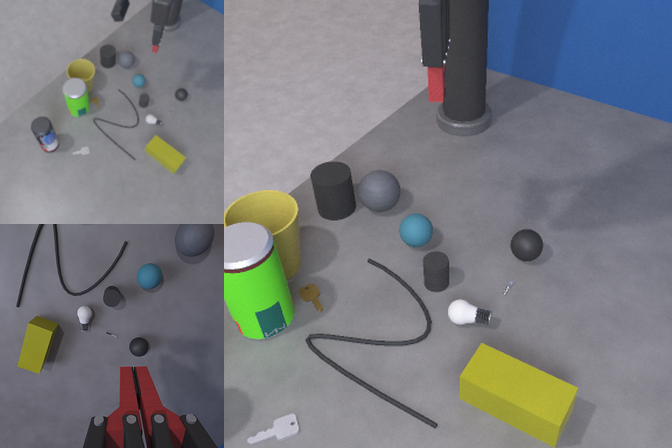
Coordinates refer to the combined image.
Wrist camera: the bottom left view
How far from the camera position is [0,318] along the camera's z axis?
37.4 centimetres

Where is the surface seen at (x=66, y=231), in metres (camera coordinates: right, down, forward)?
(-0.076, -0.174, 0.307)

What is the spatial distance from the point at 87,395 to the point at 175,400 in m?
0.223

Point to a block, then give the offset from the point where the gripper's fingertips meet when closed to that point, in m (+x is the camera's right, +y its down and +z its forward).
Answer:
(37,344), offset (-0.158, -0.012, 0.221)

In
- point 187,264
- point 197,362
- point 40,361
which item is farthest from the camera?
point 197,362

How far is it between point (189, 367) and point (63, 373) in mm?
293

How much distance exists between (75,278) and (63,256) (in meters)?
0.041

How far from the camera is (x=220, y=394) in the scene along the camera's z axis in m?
0.455

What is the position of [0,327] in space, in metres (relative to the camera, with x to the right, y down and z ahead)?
(-0.230, -0.018, 0.382)

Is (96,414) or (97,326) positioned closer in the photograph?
(97,326)

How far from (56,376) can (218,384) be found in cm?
39.0

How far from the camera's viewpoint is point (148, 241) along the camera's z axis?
312mm

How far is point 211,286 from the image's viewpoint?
13.49 inches

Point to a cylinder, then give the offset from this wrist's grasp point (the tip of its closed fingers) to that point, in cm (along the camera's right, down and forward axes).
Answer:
[111,296], offset (-1.6, -9.5, 18.3)

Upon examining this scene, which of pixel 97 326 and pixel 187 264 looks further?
pixel 97 326

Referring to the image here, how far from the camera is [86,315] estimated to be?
341mm

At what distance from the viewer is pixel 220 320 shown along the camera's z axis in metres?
0.372

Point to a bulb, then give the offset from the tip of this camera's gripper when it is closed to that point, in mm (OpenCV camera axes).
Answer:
[84, 317], offset (-66, -62, 212)

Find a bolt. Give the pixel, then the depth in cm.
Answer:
(111, 334), 38.3 cm

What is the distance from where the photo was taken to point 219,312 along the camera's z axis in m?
0.365

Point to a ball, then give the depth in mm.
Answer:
[149, 276], 296 mm

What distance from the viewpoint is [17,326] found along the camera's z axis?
38.0 cm
